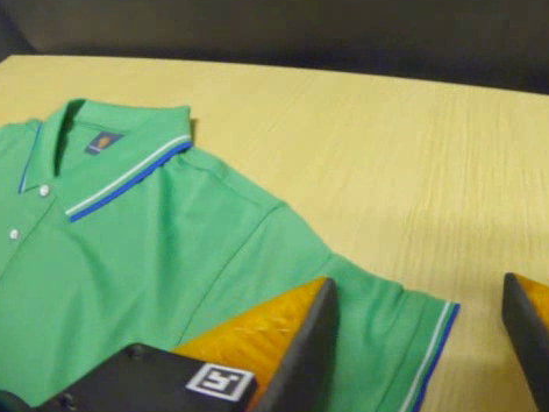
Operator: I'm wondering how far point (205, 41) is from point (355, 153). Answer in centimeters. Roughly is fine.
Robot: 23 cm.
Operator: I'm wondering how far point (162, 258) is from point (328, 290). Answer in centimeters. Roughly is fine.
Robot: 9 cm.
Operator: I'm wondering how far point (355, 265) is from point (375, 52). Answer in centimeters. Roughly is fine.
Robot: 22 cm.
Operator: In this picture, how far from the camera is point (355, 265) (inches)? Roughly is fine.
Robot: 7 in.
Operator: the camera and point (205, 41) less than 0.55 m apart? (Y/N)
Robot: Y.
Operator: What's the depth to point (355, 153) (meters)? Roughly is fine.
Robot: 0.23 m.
